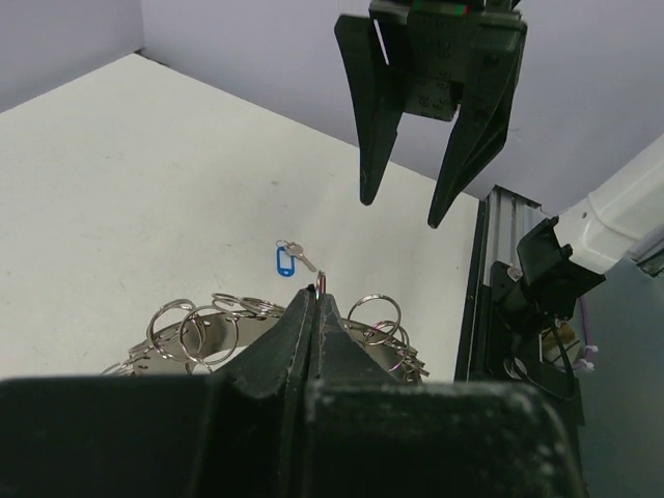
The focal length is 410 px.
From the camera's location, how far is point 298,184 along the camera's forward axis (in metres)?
0.628

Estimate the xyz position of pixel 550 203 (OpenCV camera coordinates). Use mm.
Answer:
(402, -91, 739)

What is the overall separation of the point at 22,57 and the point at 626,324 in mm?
967

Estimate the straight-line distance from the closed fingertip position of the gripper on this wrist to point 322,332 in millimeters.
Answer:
48

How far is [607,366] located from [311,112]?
63.4 centimetres

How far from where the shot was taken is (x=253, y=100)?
805 mm

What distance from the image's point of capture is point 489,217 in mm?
705

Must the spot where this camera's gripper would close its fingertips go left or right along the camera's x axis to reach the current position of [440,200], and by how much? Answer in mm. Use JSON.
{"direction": "right", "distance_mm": 76}

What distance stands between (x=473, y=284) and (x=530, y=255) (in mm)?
123

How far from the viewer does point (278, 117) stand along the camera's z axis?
28.99 inches

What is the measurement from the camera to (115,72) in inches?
27.70

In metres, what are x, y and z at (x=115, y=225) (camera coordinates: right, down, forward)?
(-0.259, -0.034, 0.491)

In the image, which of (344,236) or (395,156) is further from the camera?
(395,156)

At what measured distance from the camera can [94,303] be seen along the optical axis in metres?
0.420

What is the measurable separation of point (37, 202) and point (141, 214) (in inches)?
4.59

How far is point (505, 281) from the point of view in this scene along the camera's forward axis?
1.915 feet

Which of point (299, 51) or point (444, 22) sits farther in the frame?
point (299, 51)

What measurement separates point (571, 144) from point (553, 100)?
0.084 metres

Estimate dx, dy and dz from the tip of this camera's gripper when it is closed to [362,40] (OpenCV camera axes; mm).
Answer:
(23, -136, 77)

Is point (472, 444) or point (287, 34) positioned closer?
point (472, 444)

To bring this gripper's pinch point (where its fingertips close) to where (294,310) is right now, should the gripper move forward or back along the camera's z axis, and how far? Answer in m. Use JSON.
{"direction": "back", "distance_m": 0.030}

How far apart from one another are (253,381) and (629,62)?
0.721m

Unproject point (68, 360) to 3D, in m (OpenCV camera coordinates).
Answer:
(-0.243, 0.100, 0.376)

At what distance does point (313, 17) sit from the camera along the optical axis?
2.194 ft

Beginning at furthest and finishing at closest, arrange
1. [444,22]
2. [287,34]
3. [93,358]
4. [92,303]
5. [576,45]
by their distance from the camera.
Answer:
[287,34]
[576,45]
[92,303]
[93,358]
[444,22]

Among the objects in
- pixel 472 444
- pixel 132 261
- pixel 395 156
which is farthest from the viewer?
pixel 395 156

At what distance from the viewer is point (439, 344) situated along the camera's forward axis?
0.497 metres
